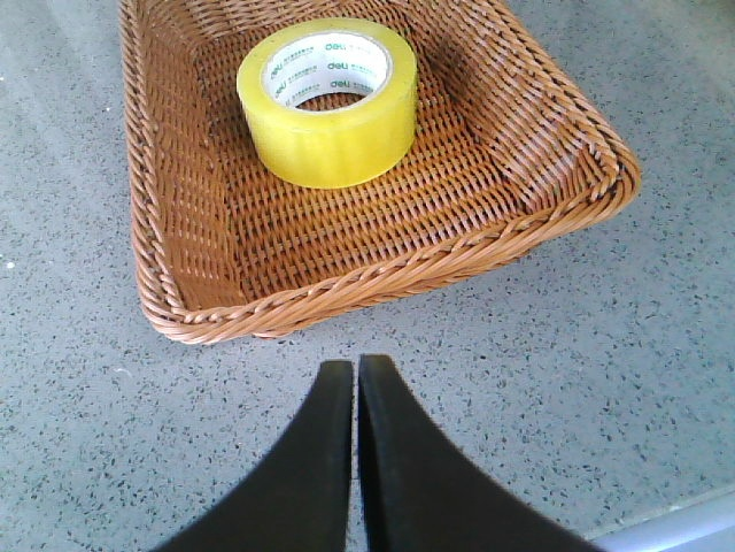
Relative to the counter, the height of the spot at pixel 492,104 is 3 cm.
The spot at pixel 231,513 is 21 cm above the counter.
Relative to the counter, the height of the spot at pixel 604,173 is 6 cm.
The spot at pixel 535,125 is 4 cm above the counter.
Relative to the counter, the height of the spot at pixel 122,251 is 0 cm.
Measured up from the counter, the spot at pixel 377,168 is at 2 cm.
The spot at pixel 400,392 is 18 cm above the counter.
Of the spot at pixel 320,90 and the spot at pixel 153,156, the spot at pixel 153,156 is higher.
